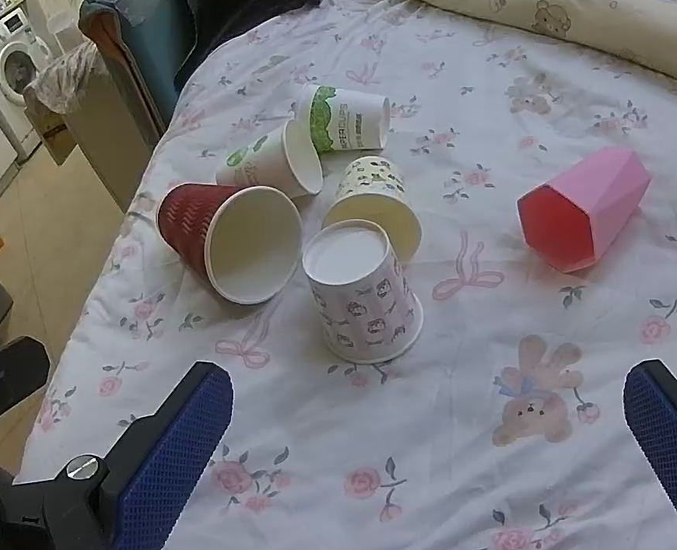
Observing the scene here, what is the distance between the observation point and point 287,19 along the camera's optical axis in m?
0.791

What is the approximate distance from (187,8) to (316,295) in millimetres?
651

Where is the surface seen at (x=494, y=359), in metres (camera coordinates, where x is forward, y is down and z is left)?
(0.279, 0.053, -0.093)

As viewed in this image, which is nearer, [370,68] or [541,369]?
[541,369]

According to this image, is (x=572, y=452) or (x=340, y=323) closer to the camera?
(x=572, y=452)

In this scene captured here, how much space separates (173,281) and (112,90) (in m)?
0.642

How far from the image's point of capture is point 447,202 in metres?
0.381

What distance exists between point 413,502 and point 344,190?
8.24 inches

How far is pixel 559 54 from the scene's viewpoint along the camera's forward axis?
1.560 ft

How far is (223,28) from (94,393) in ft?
2.468

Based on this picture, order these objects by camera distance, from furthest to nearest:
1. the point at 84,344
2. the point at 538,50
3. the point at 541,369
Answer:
the point at 538,50 > the point at 84,344 > the point at 541,369

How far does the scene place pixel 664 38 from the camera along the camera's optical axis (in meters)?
0.356

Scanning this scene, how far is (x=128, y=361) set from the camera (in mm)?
356

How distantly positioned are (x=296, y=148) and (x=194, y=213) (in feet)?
0.369

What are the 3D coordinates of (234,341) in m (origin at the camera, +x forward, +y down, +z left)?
(0.349, 0.050, 0.078)

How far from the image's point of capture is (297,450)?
0.278 metres

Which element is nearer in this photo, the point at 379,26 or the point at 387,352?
the point at 387,352

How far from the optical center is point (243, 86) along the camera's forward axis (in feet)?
2.042

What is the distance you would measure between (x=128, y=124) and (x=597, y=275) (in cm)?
93.3

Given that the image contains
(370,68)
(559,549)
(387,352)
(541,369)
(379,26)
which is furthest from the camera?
(379,26)

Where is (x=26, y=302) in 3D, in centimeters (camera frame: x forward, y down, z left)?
(137.7, 11.7, 106.8)

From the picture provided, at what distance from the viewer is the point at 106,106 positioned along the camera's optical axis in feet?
2.842

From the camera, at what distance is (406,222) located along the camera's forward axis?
12.81 inches
